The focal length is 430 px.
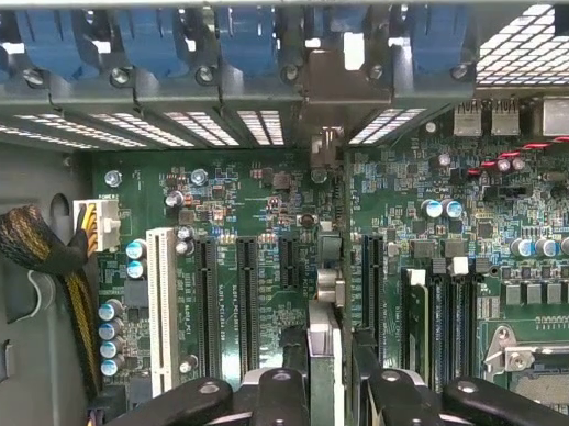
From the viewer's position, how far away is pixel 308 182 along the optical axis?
0.213 meters

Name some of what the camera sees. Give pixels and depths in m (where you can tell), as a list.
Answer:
- motherboard (528,197): 0.206 m
- gpu (325,356)

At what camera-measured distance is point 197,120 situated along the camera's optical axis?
0.132m

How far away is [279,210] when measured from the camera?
213mm

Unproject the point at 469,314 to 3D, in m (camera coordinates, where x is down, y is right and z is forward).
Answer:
(0.050, 0.092, 0.209)

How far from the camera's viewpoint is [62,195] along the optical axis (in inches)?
7.97

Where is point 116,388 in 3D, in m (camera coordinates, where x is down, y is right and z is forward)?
(0.086, -0.082, 0.215)

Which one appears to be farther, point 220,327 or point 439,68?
point 220,327

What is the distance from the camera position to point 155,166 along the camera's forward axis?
215mm

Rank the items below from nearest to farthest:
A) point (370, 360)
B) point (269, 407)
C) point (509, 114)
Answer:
1. point (269, 407)
2. point (370, 360)
3. point (509, 114)

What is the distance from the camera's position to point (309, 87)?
0.105 m

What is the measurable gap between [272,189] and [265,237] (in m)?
0.024

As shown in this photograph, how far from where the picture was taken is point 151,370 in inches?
8.52

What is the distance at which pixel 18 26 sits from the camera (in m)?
0.094

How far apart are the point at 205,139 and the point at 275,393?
0.367 ft

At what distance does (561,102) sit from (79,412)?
0.263 meters

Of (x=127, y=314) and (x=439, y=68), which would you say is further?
(x=127, y=314)

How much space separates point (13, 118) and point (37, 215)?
0.046m
